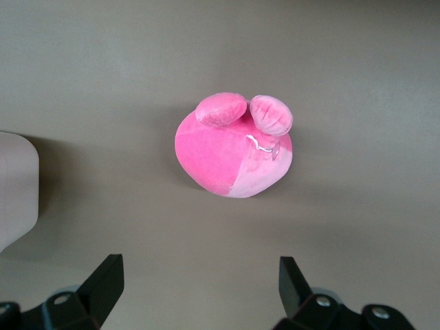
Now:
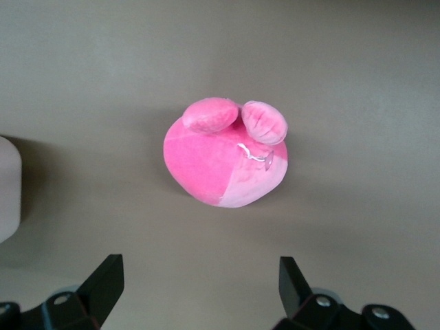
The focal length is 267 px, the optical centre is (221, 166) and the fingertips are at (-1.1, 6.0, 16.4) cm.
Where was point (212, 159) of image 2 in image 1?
[223, 150]
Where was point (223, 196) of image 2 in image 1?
[232, 186]
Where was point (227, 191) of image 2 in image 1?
[237, 181]
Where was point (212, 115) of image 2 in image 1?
[223, 108]
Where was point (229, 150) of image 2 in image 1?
[238, 141]
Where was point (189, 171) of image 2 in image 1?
[200, 163]
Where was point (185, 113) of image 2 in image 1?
[198, 107]
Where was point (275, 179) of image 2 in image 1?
[281, 170]
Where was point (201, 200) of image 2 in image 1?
[212, 191]
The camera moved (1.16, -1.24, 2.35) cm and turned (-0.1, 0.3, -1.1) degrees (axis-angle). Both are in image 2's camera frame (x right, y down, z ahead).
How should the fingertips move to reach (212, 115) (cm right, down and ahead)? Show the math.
In image 1: (223, 108)
Lens distortion: small
With the camera's turn undone = (223, 108) rotated by (0.1, -0.3, 1.1) degrees = (223, 108)
Disparity in x = 223 − 212 = 11 px
Pixels from centre = 223 − 221 = 2 px
Depth = (focal length × move right − pixels from centre × move ahead) / disparity = (267 × 1.16 − 2 × 2.35) / 11 = (309.72 − 4.7) / 11 = 305.02 / 11 = 27.7 cm
Right of the camera = (x − centre x) × depth / focal length = (212 − 221) × 27.7 / 267 = -0.9 cm
Down from the camera = (y − centre y) × depth / focal length = (115 − 166) × 27.7 / 267 = -5.3 cm
From the fingertips = (right, down, depth) − fingertips = (-0.9, -5.3, 27.7) − (-1.1, 6.0, 16.4) = (0.2, -11.3, 11.3) cm
Between the fingers? no
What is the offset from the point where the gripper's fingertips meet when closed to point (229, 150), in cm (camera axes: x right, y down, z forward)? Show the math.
In image 1: (238, 141)
Lens distortion: small
With the camera's turn undone = (238, 141) rotated by (0.1, -0.3, 1.1) degrees = (237, 141)
Disparity in y = 141 − 150 = -9 px, too small to triangulate
Depth by eye ≈ 32.1 cm
Right of the camera = (x − centre x) × depth / focal length = (229 − 221) × 32.1 / 267 = 1.0 cm
Down from the camera = (y − centre y) × depth / focal length = (150 − 166) × 32.1 / 267 = -1.9 cm
From the fingertips = (right, down, depth) − fingertips = (1.0, -1.9, 32.1) − (-1.1, 6.0, 16.4) = (2.1, -7.9, 15.7) cm
Between the fingers? no
